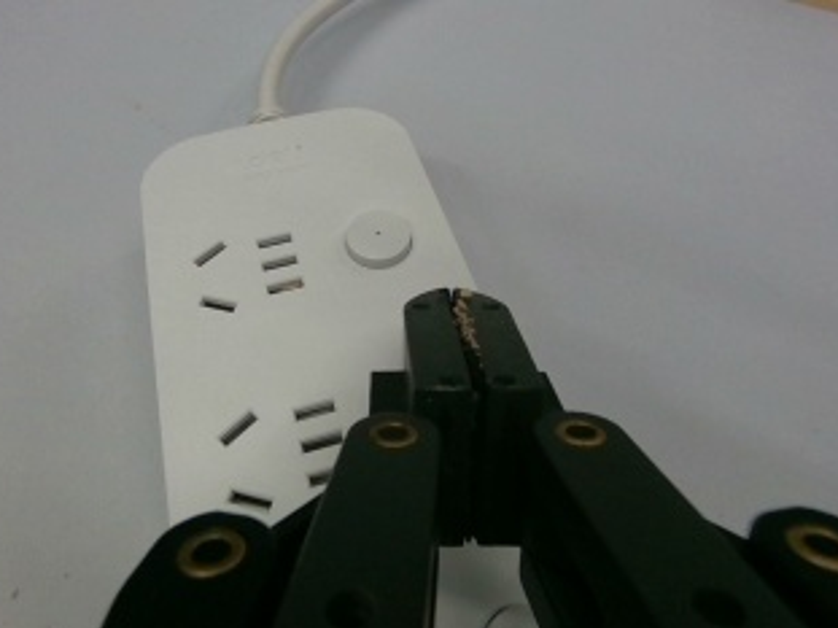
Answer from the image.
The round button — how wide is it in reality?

Around 0.014 m, I'd say.

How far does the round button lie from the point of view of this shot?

About 0.126 m.

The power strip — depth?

Roughly 0.119 m from the viewpoint.

